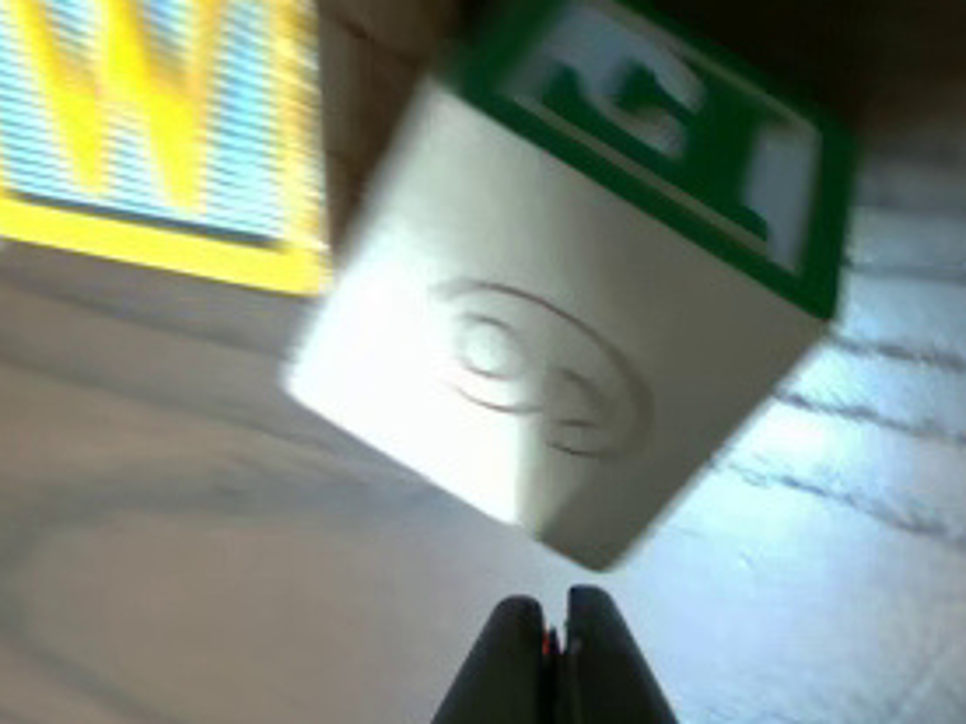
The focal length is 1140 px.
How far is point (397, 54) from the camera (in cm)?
8.5
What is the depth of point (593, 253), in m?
0.07
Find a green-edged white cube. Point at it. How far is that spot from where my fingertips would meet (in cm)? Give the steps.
Where the fingertips would meet: pixel (530, 688), depth ≈ 9.5 cm
Green-edged white cube: pixel (579, 306), depth ≈ 7.4 cm
Forward = object depth − fingertip depth = 7.4 − 9.5 = -2.1 cm
Right of the fingertips ≈ 0.3 cm
Down from the fingertips ≈ -3.3 cm
Distance = √(forward² + right² + down²) = √((-2.1)² + 0.3² + (-3.3)²) = 3.9 cm
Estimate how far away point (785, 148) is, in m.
0.09
